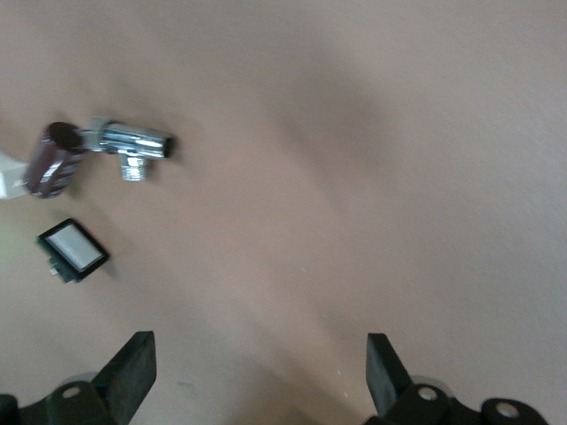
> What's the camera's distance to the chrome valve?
About 0.241 m.
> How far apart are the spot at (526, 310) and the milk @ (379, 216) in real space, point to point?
I don't see any milk in this image.
